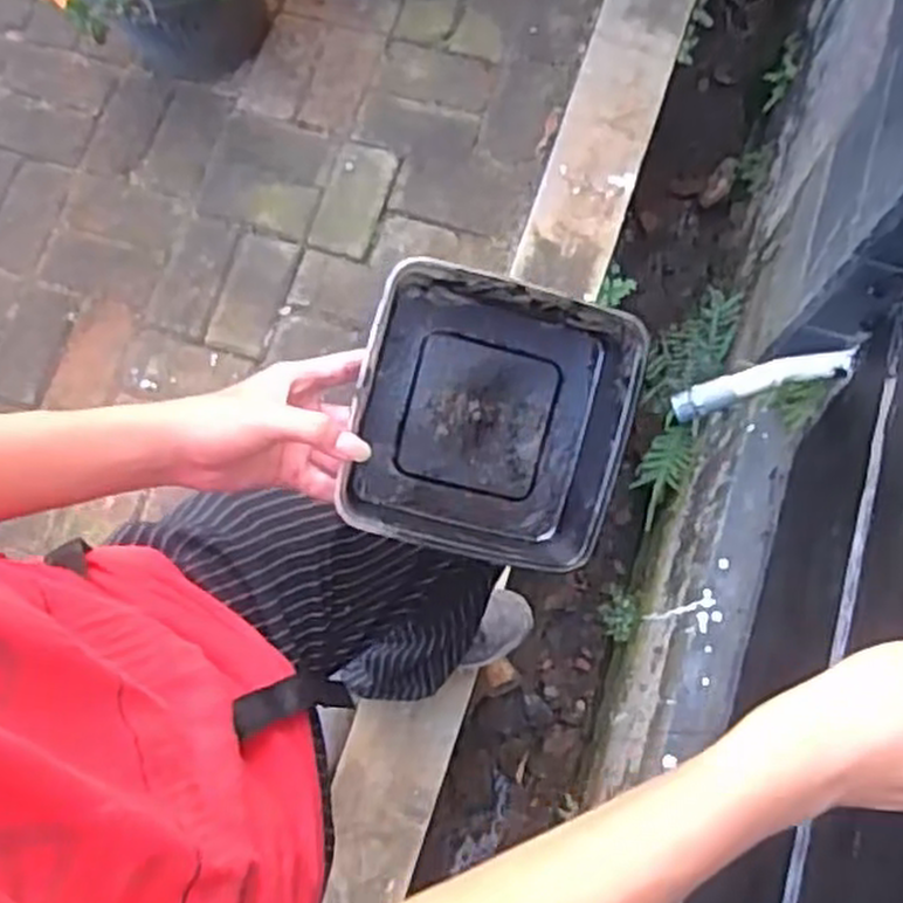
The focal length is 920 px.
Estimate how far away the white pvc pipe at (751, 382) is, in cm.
117.8
